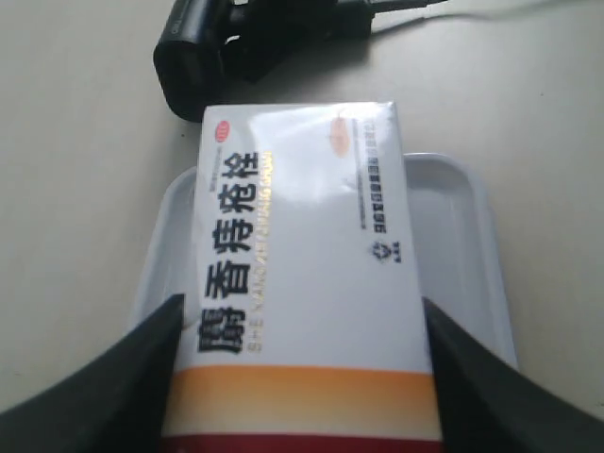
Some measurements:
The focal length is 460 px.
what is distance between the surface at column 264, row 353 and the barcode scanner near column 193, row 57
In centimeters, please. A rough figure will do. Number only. 25
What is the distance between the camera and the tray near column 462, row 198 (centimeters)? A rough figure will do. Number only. 27
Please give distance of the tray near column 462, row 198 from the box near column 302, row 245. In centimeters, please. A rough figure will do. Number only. 19
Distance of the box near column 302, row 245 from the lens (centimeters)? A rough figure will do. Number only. 10
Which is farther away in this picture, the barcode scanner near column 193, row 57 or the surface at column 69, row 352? barcode scanner near column 193, row 57
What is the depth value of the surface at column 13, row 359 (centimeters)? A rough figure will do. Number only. 26
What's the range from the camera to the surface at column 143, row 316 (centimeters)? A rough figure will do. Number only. 26
